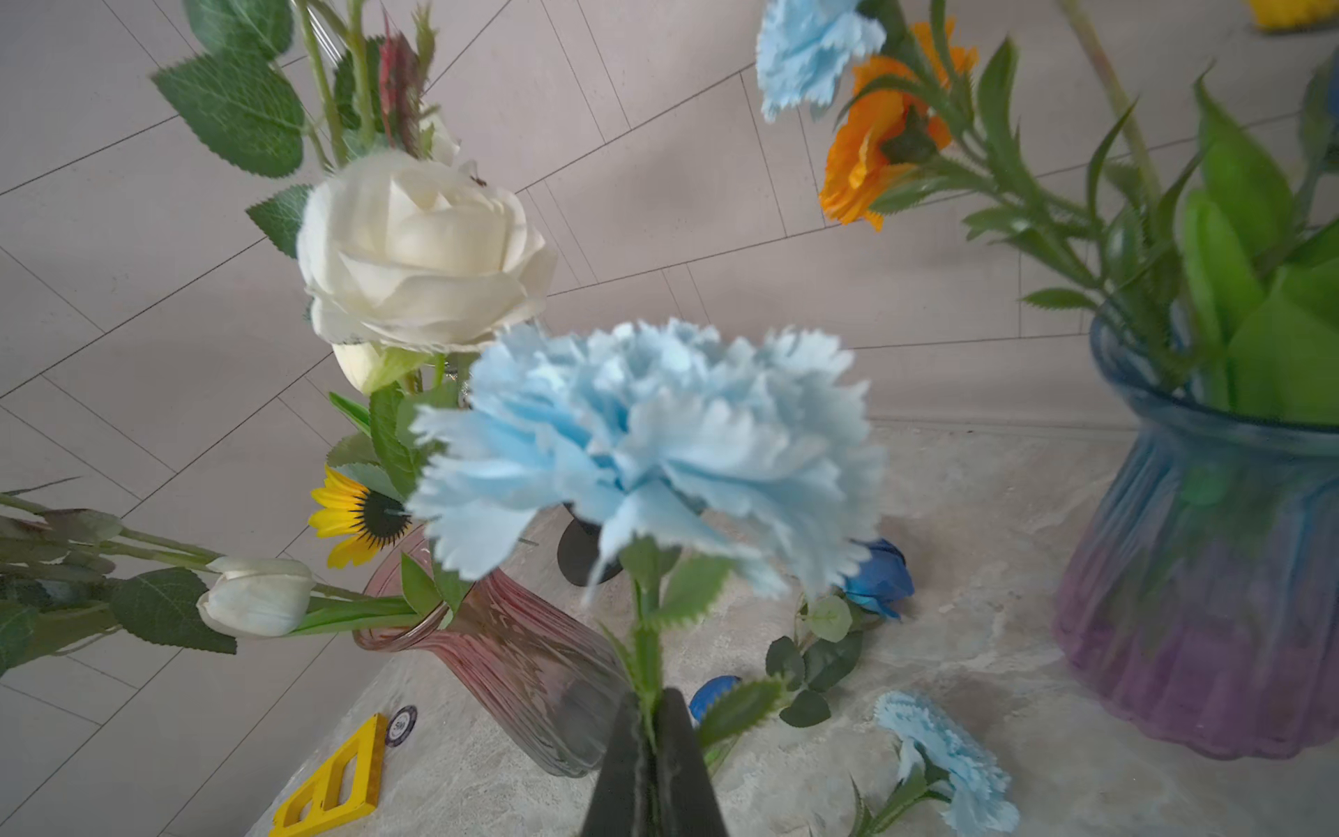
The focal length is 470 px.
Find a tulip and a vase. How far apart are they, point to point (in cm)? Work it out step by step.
Tulip: pixel (258, 597), depth ≈ 22.9 cm
Vase: pixel (537, 667), depth ≈ 35.3 cm
Difference in the image plane ≈ 13.8 cm
Depth difference = 35.3 - 22.9 = 12.4 cm
Total distance = sqrt(difference in the image plane^2 + depth difference^2) = sqrt(13.8^2 + 12.4^2) = 18.6 cm
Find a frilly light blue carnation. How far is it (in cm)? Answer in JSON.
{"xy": [816, 33], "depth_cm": 17.8}
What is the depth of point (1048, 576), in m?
0.333
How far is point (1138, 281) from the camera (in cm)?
14.7
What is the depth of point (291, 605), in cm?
24.0
